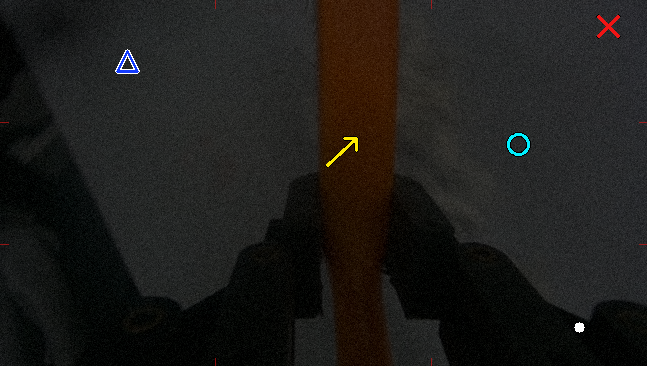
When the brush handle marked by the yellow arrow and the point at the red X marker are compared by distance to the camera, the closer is the brush handle marked by the yellow arrow.
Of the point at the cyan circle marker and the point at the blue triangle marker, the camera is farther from the point at the blue triangle marker.
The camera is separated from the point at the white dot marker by 6.1 cm.
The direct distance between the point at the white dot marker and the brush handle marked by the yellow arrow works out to 6.2 cm.
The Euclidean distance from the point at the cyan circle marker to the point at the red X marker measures 9.9 cm.
